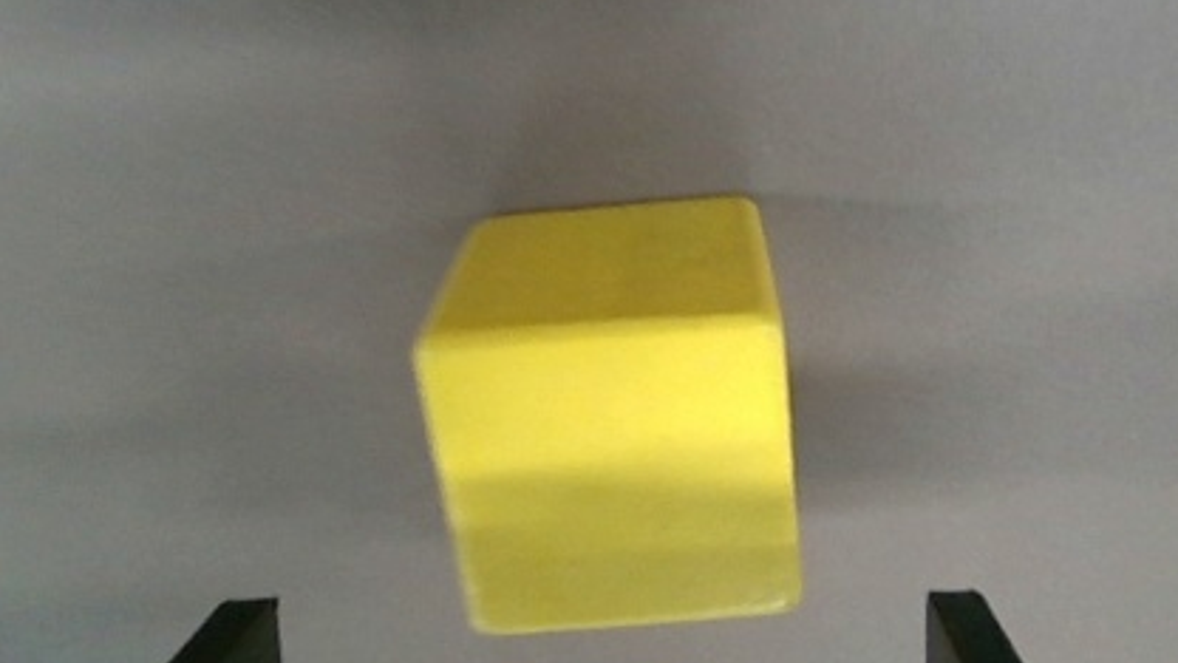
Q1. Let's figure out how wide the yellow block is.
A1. 5.3 centimetres.

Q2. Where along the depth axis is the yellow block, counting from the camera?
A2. 15.7 centimetres.

